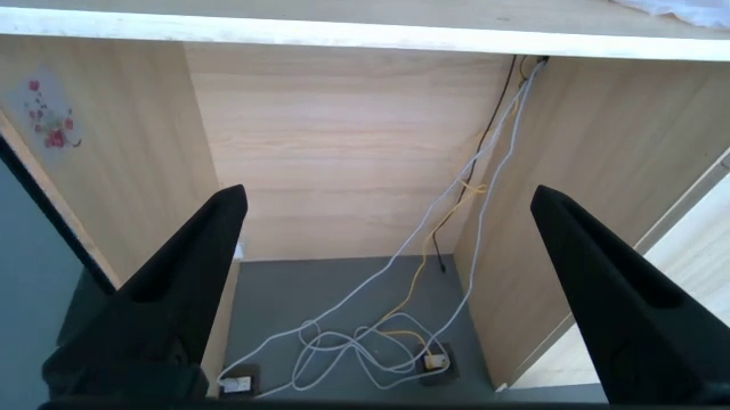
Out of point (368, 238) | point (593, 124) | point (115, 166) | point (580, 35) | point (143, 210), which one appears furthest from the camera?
point (368, 238)

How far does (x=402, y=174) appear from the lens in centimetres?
102.8

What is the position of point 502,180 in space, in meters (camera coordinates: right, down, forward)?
(0.343, -0.090, 0.962)

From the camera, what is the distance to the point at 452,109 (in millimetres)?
898

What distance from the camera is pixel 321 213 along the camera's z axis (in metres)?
1.100

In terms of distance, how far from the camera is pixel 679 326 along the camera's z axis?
7.8cm

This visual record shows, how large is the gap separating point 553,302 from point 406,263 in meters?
0.535

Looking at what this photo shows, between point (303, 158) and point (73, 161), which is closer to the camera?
point (73, 161)

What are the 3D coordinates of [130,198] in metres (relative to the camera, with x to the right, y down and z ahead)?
(-0.337, -0.026, 0.545)

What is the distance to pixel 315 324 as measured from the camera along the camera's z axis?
111.7 centimetres

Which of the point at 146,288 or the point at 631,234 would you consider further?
the point at 631,234

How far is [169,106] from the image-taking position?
666 millimetres

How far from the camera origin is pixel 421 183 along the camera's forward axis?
106.0 cm

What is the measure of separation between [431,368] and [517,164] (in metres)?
0.592

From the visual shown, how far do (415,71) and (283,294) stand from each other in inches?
29.29

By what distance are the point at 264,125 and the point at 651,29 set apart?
2.355 feet

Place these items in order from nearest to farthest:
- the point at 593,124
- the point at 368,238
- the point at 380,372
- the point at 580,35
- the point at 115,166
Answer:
1. the point at 580,35
2. the point at 115,166
3. the point at 593,124
4. the point at 380,372
5. the point at 368,238

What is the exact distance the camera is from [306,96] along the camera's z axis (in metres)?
0.826

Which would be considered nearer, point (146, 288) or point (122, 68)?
point (146, 288)

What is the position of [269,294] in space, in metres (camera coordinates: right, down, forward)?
(-0.292, 0.238, 1.164)

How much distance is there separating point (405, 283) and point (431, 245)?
14.9 cm

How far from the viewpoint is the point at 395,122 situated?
906mm

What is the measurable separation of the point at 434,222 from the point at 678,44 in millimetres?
867
